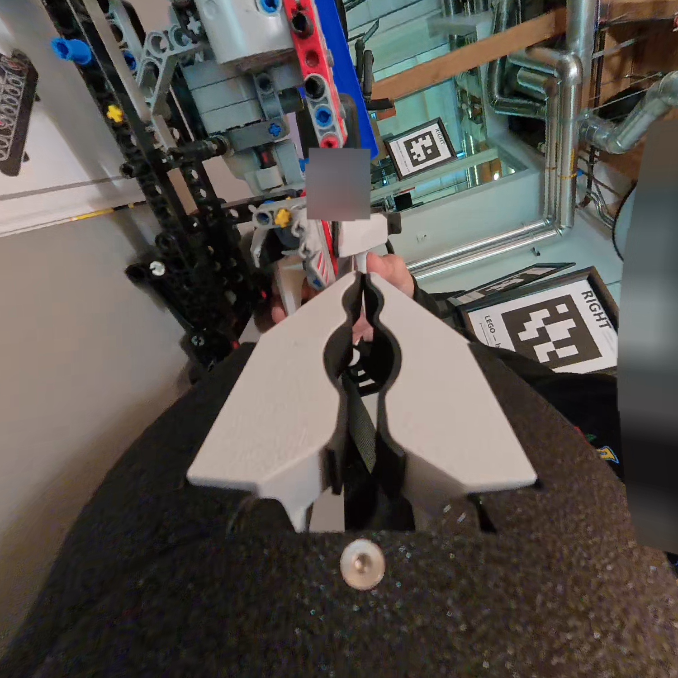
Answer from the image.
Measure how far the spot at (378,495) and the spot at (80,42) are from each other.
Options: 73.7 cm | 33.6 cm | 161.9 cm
33.6 cm

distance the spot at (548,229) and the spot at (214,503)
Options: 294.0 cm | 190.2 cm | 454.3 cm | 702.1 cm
454.3 cm

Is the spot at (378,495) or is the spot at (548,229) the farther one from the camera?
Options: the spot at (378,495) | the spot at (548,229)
the spot at (548,229)

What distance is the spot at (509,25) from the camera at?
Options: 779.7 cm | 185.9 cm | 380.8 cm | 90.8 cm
380.8 cm

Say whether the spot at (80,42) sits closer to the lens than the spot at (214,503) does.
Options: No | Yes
No

